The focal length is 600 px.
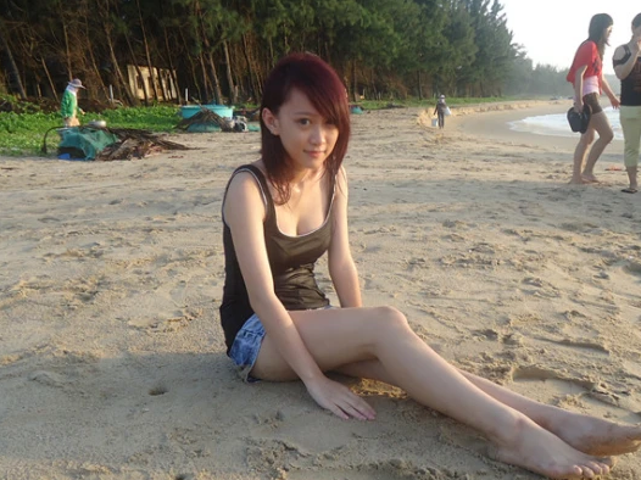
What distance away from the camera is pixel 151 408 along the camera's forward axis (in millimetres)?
2079

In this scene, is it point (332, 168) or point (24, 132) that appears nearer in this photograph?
point (332, 168)

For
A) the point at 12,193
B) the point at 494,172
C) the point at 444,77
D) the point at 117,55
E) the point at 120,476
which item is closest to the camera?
the point at 120,476

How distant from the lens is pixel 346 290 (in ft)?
7.79

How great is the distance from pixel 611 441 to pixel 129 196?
5.28m

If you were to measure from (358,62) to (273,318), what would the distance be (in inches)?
1384

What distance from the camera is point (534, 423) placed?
70.1 inches

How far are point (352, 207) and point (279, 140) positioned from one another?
3467 millimetres

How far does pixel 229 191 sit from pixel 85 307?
4.66 feet

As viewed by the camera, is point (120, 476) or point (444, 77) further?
point (444, 77)

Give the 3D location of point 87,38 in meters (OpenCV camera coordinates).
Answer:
(-8.04, -6.92, 20.98)

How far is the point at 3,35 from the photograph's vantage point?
63.1 ft

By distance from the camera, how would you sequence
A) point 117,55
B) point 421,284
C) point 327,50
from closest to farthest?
1. point 421,284
2. point 117,55
3. point 327,50

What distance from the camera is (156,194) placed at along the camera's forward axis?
616 cm

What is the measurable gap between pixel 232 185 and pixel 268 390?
0.76 metres

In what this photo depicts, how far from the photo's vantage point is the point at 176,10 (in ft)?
73.8

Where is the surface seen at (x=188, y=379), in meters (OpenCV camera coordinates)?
(-0.52, 0.55, 2.31)

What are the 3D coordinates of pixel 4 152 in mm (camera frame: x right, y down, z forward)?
(-5229, -1434, 9942)

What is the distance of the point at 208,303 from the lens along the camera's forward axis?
312cm

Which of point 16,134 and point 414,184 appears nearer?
point 414,184

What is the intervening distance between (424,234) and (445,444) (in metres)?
2.74

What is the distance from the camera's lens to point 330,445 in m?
1.84

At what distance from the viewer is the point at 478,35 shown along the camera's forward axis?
54.2 metres
